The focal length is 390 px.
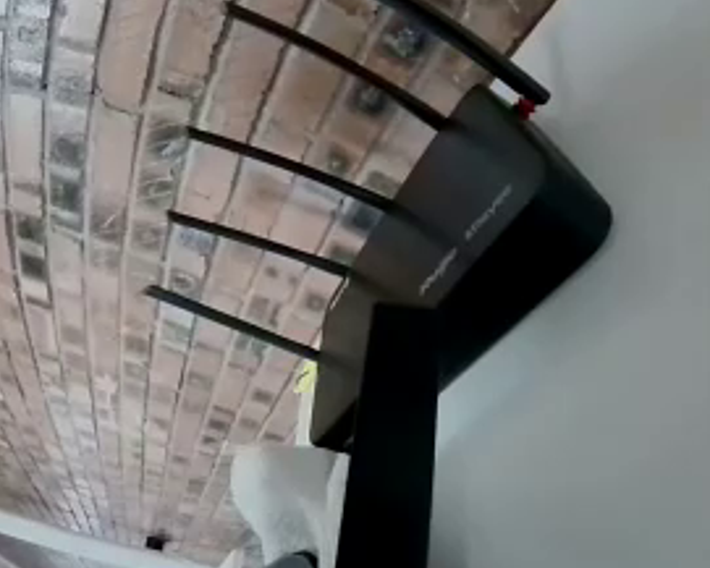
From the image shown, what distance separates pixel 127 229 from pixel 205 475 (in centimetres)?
72.9

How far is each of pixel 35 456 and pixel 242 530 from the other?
760 millimetres

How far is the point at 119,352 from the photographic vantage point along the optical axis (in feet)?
2.153

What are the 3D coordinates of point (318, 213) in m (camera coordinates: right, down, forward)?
(-0.043, -0.085, 0.495)

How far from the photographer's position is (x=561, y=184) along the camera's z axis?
0.521 feet

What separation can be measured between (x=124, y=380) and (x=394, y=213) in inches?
25.55

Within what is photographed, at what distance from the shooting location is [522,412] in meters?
0.167

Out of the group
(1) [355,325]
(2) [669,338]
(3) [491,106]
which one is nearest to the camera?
(2) [669,338]

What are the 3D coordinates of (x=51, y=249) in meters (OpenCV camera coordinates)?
(-0.438, -0.078, 0.528)

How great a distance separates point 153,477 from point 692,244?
1245 mm

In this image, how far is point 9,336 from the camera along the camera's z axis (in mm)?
636

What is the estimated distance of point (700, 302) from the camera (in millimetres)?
114

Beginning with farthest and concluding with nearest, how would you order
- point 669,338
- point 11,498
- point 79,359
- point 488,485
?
point 11,498
point 79,359
point 488,485
point 669,338

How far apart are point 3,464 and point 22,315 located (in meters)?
0.905

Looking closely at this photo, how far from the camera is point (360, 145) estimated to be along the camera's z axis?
17.51 inches

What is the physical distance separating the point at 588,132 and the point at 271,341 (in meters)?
0.302

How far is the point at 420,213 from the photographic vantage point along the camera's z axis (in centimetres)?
27.2

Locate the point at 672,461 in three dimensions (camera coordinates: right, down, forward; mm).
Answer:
(100, 48, 95)

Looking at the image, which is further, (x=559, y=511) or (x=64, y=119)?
(x=64, y=119)

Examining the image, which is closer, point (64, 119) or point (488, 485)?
point (488, 485)

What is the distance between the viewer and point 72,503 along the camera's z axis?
1.199 metres

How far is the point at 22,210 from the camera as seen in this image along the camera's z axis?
488mm
